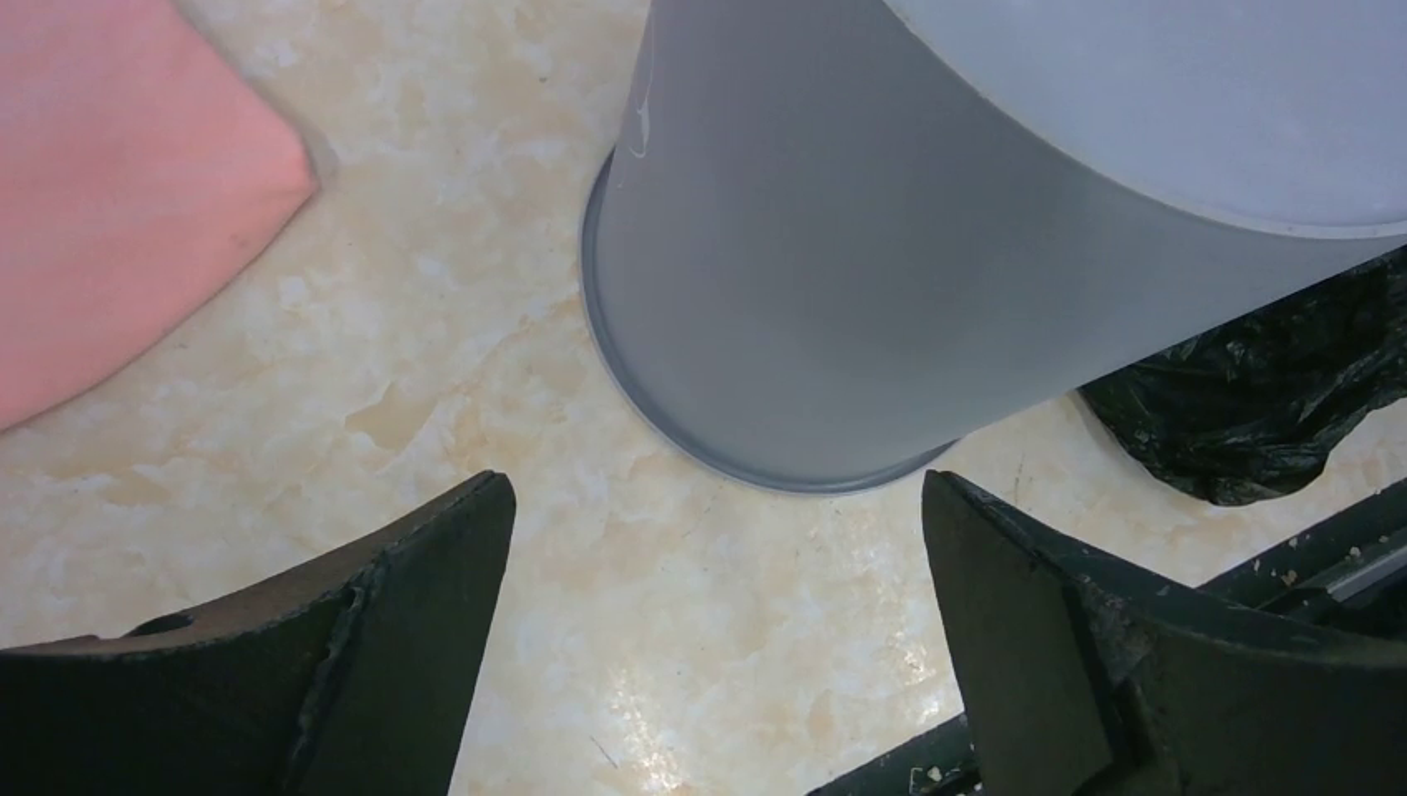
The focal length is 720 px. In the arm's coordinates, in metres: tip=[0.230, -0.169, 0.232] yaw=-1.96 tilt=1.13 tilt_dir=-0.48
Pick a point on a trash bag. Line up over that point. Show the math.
Trash bag: at (1233, 410)
Spot straight below the gripper: (637, 544)
Gap right in the image ~ 0.332 m
Gap up in the image ~ 0.074 m
Image right, in the arm's axes = (cos(yaw), sin(yaw)) = (cos(-1.96), sin(-1.96)) = (-0.379, -0.925)
Image up, in the arm's axes = (-sin(yaw), cos(yaw)) = (0.925, -0.379)
Move = gap right * image right + gap up * image up = 0.332 * (-0.379, -0.925) + 0.074 * (0.925, -0.379) = (-0.057, -0.335) m
New position = tip + move = (0.230, -0.169) + (-0.057, -0.335) = (0.173, -0.504) m
Length of the move = sqrt((-0.057)**2 + (-0.335)**2) = 0.340 m
Lined up already (within 0.02 m)? 0.340 >= 0.02, so no
